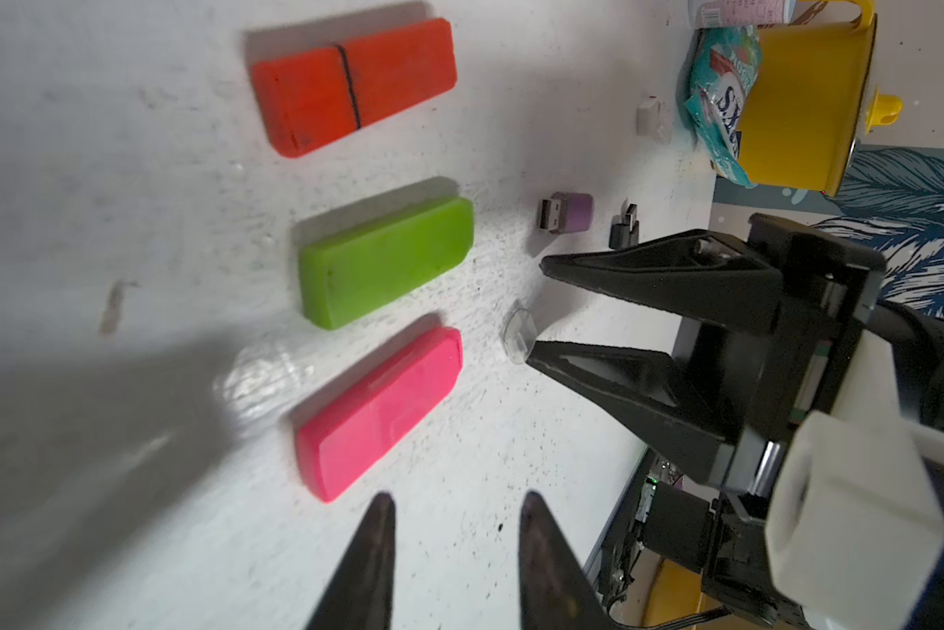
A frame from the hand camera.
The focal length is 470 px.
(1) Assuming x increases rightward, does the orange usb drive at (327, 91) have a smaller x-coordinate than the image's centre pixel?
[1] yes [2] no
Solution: 1
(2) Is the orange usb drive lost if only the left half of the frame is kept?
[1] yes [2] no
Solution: 2
